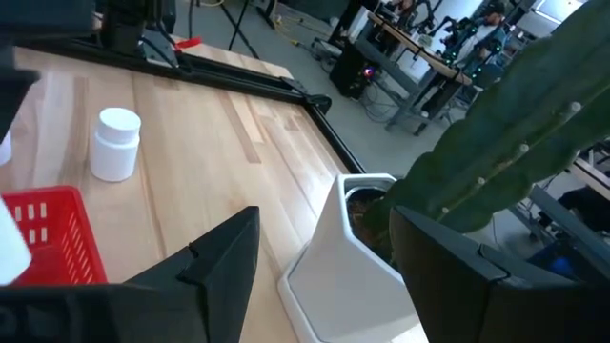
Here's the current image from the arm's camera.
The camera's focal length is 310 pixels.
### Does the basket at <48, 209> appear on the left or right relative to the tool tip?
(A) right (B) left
(B)

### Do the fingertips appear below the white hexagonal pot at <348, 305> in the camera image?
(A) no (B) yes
(A)

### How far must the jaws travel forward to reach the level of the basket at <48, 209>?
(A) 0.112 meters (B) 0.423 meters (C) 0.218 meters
(A)

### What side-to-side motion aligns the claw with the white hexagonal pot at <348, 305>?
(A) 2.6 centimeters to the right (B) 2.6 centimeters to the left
(A)

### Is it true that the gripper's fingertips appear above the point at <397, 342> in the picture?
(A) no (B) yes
(B)

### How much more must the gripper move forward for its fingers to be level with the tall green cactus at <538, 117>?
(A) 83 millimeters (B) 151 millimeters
(A)

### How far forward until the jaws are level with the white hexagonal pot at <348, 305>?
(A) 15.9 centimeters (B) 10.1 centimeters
(B)

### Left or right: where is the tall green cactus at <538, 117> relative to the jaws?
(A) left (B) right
(B)

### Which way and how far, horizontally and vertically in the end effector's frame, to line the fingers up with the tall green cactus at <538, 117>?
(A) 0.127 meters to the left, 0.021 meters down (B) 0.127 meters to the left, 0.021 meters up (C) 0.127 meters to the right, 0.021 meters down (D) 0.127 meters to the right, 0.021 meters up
(D)

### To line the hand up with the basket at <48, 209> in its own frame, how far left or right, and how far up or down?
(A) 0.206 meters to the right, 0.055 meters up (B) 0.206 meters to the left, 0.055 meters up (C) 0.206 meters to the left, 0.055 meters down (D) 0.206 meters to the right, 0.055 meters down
(C)

